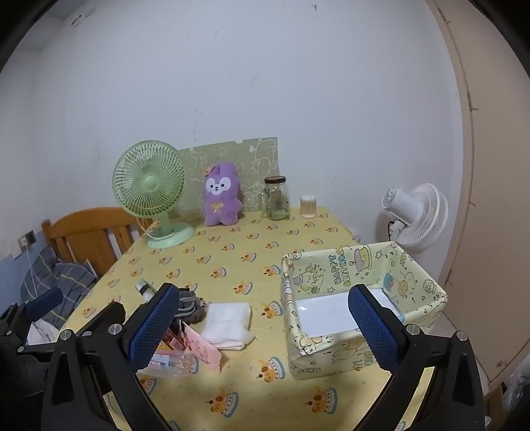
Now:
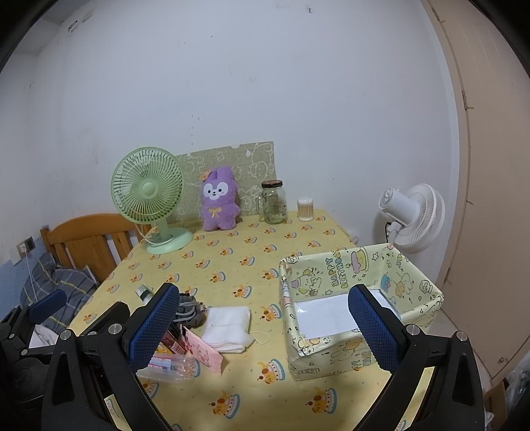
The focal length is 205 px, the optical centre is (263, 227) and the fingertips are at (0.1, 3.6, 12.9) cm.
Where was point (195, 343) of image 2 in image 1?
[194, 339]
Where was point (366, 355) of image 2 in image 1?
[367, 355]
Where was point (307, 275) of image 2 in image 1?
[310, 272]
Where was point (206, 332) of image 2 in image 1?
[206, 328]
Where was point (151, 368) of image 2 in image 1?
[149, 365]
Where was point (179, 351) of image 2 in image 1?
[178, 347]
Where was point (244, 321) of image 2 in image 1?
[244, 318]
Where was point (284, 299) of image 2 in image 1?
[286, 296]
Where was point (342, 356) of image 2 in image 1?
[344, 356]
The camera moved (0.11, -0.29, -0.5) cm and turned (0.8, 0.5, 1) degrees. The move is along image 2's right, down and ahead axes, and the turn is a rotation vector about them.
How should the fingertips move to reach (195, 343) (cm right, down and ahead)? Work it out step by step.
Match in image 1: (194, 339)
Lens distortion: too large to triangulate
Depth by eye: about 24.3 cm
Right of the camera: about -9.6 cm
Down from the camera: about 16.3 cm
From the fingertips = (right, down, depth) - fingertips = (-9.6, 16.3, 24.3) - (0.1, 3.6, 12.9) = (-9.7, 12.7, 11.4) cm
Would the fingertips close on that exact spot? no
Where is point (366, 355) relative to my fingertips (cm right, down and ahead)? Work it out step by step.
Match in image 1: (367, 355)
Lens distortion: too large to triangulate
Depth by eye: about 18.6 cm
Right of the camera: about 12.3 cm
Down from the camera: about 15.3 cm
From the fingertips = (right, down, depth) - fingertips = (12.3, 15.3, 18.6) - (0.1, 3.6, 12.9) = (12.2, 11.7, 5.7) cm
Would the fingertips close on that exact spot? no
